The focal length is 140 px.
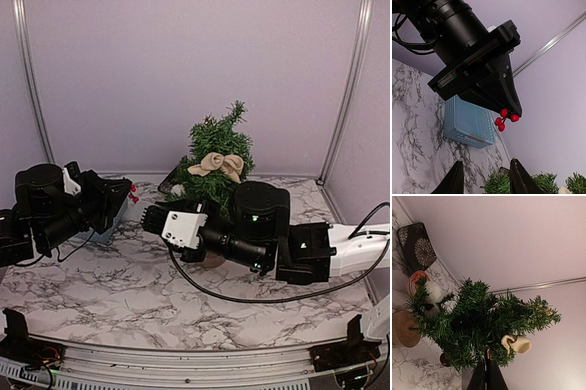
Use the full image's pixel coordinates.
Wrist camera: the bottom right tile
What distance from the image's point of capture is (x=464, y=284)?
26.0 cm

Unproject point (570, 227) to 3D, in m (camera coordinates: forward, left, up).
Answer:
(0.540, -0.406, 0.324)

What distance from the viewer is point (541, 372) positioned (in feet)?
2.117

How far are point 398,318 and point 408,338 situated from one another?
0.221 ft

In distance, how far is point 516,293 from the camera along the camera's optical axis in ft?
3.138

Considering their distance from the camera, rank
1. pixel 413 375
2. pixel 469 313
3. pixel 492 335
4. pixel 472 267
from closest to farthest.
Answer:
pixel 492 335
pixel 469 313
pixel 413 375
pixel 472 267

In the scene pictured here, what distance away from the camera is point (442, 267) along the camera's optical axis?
0.694 m

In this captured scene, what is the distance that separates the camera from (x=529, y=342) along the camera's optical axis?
235 millimetres

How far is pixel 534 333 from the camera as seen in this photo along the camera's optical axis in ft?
2.558

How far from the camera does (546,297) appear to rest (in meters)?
0.884

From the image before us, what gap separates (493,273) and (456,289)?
25.3 centimetres

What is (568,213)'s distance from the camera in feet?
1.563

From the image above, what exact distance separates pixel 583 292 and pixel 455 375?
3.192 ft

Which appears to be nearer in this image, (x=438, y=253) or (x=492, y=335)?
(x=492, y=335)

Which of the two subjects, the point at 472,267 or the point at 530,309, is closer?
the point at 530,309

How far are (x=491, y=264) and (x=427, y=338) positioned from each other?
1.690 feet

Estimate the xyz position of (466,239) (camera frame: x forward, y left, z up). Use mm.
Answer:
(614, 107, 257)
